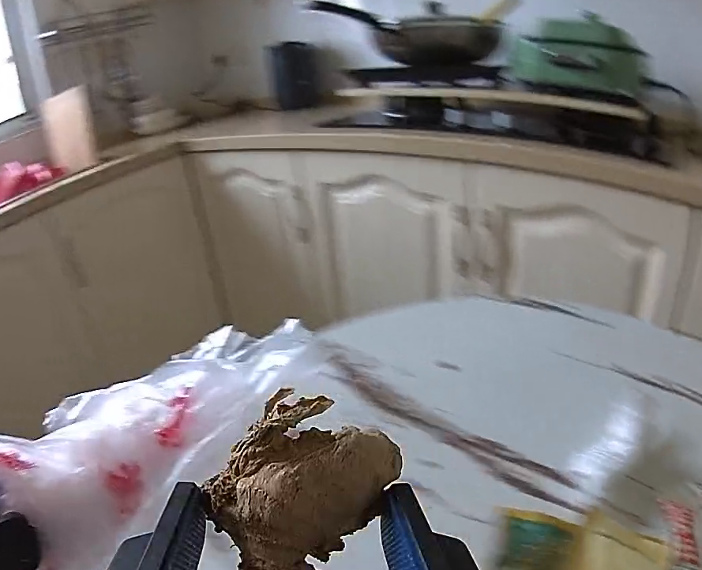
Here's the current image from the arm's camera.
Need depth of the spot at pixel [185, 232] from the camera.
Somewhere near 51.4 in.
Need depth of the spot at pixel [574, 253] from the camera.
Somewhere near 30.3 in.
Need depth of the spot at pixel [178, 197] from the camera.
Somewhere near 49.8 in.
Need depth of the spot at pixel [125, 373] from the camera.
Somewhere near 48.2 in.
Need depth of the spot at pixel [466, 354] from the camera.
Somewhere near 15.8 in.
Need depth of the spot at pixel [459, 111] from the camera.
Somewhere near 36.6 in.
